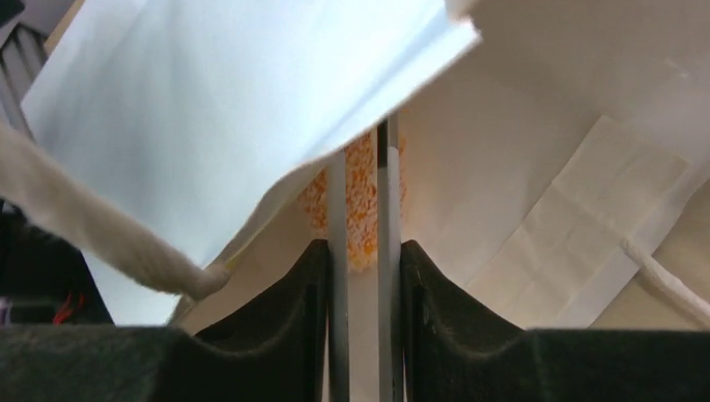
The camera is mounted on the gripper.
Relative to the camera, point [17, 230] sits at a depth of 315 mm.
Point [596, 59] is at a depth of 218 mm.
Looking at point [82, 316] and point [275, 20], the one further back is point [82, 316].
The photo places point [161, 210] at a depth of 167 mm.
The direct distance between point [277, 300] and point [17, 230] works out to 311 mm.
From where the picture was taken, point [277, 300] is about 93 mm away.
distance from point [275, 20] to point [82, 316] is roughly 310 mm
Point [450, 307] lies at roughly 89 mm from the camera.
